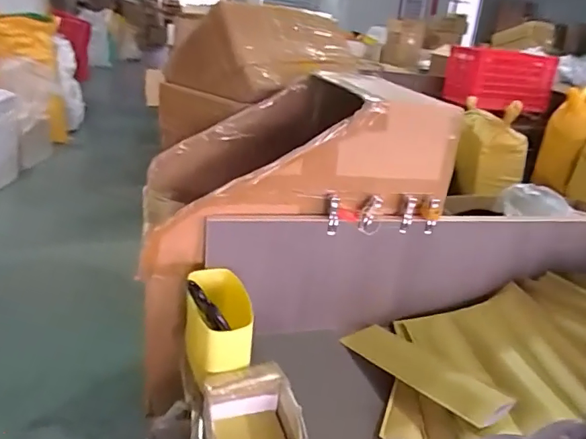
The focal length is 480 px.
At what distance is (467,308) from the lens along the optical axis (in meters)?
0.802

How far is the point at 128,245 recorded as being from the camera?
2395 mm

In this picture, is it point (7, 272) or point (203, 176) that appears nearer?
point (203, 176)

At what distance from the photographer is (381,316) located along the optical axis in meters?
0.803

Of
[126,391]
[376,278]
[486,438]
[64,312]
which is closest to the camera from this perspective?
[486,438]

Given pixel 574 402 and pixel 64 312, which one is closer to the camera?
pixel 574 402

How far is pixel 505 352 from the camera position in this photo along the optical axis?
0.668 meters

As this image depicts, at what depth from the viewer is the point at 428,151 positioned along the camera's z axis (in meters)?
0.745

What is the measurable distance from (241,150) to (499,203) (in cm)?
63.7

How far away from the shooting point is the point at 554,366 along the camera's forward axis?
624mm

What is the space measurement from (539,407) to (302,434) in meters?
0.293

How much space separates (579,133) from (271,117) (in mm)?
2086

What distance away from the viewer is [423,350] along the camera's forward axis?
27.73 inches

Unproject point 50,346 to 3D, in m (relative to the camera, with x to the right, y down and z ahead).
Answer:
(-1.034, 0.542, 2.144)

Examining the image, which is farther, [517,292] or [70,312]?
[70,312]

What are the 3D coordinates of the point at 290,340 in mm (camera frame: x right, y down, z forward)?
(-3, 192, 762)

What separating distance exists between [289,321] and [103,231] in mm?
1976

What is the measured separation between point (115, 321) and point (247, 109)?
58.66 inches

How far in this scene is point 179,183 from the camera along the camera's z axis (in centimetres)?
104.3

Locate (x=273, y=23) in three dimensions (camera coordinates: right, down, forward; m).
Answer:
(-0.042, -0.442, 1.080)

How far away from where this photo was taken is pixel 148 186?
101.8 cm

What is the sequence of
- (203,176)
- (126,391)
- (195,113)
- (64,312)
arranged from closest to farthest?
(203,176) < (195,113) < (126,391) < (64,312)

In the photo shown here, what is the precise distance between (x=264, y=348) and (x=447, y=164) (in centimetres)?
41.2
